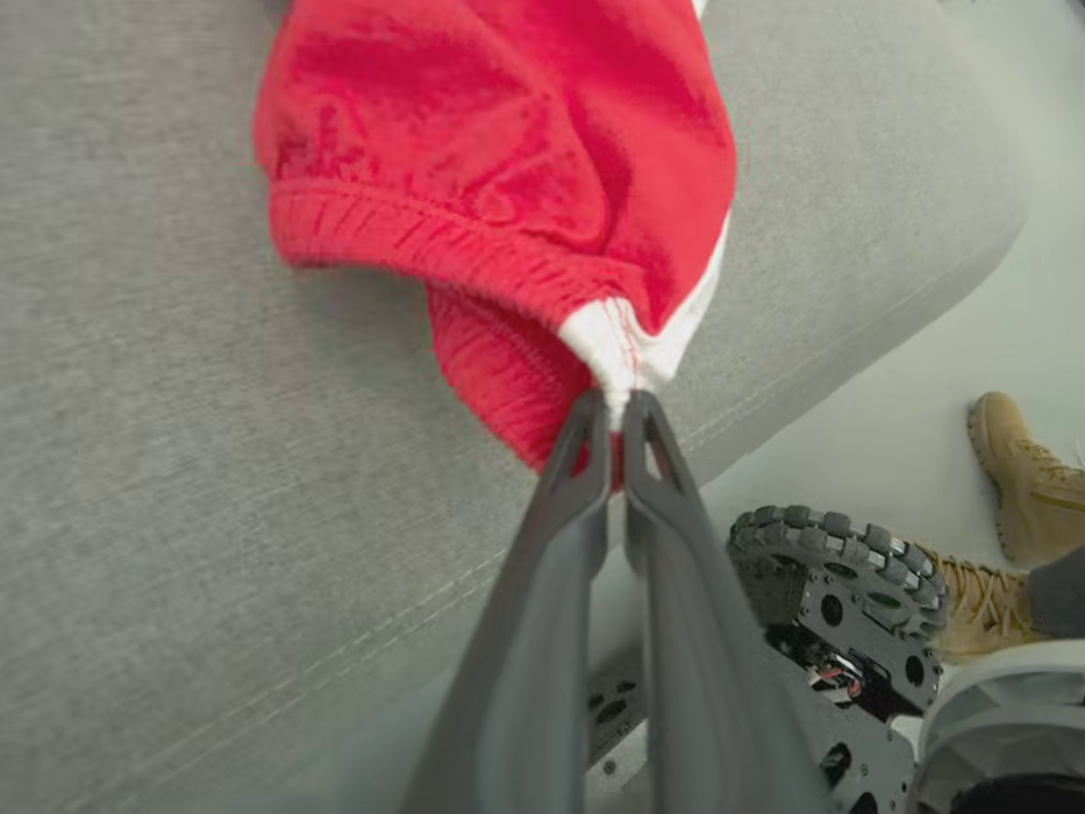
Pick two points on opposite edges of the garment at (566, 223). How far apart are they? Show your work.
Physical span ≈ 9.8 cm
Endpoints: (271, 223), (727, 223)
Span in pixels = 727 − 271 = 456 px
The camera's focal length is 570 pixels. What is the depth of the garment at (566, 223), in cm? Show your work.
Distance = focal length × physical span ÷ span in pixels = 570 × 9.8 ÷ 456 = 12.2 cm
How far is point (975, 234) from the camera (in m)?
0.391
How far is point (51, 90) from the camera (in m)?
0.138
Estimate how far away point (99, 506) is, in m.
0.126
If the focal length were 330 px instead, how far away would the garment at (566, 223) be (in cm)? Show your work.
Distance = focal length × physical span ÷ span in pixels = 330 × 9.8 ÷ 456 = 7.1 cm
